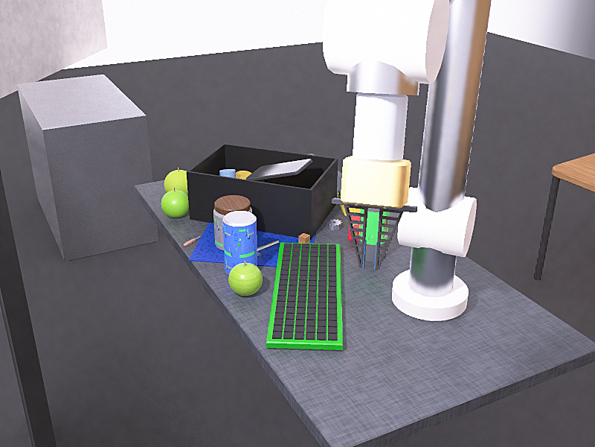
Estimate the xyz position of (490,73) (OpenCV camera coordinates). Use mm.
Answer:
(1552, -1205, 5491)

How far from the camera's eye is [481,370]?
3.662 ft

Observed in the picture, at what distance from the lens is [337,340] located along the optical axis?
1.160 meters

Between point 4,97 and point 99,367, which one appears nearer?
point 99,367

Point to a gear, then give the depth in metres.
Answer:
(334, 225), 1.553 metres

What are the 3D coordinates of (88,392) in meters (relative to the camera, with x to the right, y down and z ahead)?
(-0.626, 0.505, 2.048)

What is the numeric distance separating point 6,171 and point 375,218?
9.139 feet

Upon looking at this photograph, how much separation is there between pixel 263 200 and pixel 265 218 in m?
0.045

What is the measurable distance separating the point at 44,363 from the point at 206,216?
3.118 ft

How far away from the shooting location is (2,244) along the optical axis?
607 mm

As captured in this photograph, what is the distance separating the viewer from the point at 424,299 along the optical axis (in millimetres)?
1240

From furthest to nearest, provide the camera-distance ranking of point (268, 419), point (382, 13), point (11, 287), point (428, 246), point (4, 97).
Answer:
point (4, 97) > point (268, 419) > point (428, 246) > point (382, 13) > point (11, 287)

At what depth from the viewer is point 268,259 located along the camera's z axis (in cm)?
143.5

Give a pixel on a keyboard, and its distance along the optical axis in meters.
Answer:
[306,298], 1.277 meters

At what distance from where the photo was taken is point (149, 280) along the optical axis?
103.22 inches

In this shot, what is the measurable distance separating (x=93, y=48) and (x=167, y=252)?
3791mm

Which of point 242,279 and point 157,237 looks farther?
point 157,237

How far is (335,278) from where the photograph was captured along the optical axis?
1.337 metres

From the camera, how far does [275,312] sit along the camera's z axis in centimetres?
123.1
